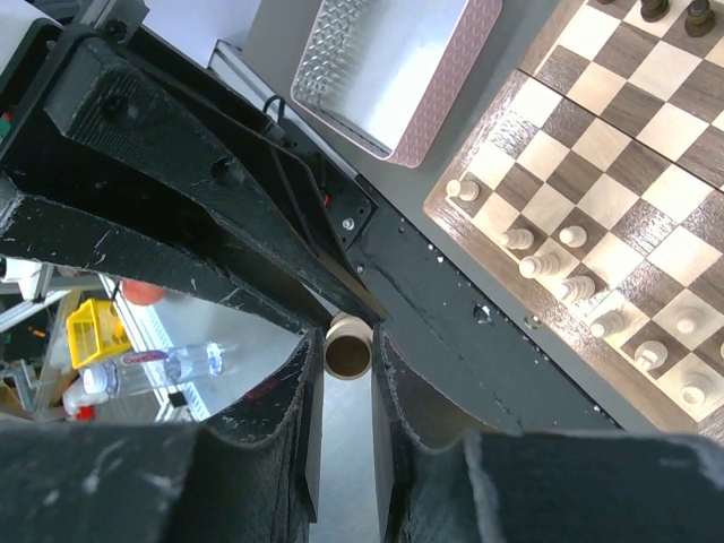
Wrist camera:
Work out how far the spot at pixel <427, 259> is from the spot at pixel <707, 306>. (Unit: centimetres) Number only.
23.1

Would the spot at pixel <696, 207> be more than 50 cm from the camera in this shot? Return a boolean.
False

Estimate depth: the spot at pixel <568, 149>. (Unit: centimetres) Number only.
33.6

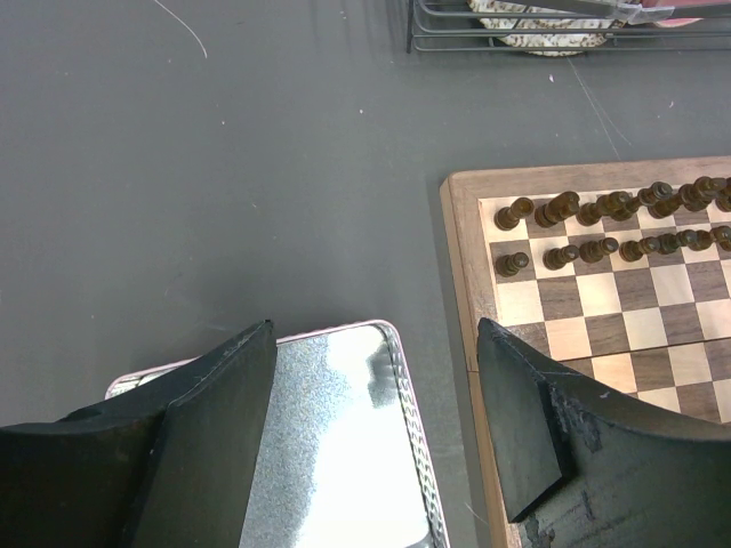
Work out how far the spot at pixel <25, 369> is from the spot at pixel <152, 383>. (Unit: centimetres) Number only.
26.2

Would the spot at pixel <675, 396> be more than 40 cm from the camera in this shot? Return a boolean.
False

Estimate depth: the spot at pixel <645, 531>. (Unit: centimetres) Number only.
6.0

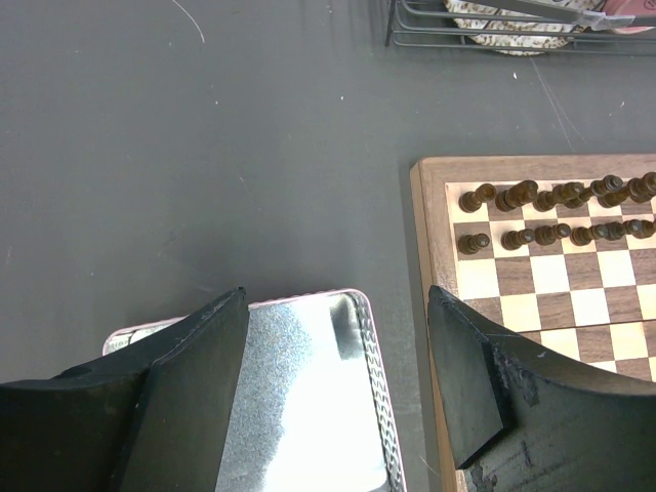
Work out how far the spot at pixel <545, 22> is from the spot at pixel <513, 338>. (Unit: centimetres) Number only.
31.9

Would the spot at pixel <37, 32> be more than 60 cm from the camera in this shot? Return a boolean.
False

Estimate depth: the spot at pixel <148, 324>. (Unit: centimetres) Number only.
26.5

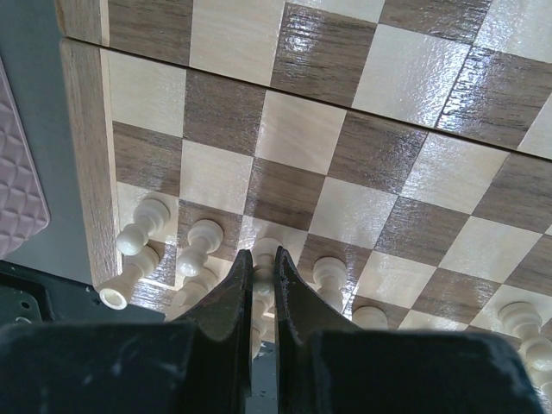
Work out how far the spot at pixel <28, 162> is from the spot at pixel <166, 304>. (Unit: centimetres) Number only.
11.0

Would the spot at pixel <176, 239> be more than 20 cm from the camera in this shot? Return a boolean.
False

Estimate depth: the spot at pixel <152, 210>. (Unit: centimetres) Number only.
15.5

